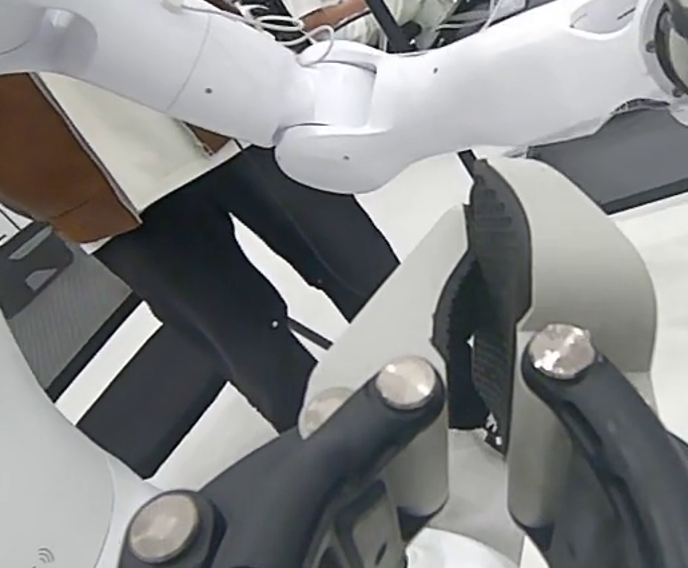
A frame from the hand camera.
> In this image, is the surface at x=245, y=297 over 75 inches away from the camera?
No
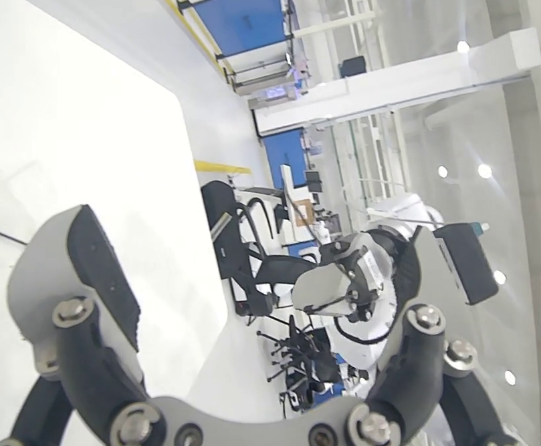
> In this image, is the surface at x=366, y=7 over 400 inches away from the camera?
No
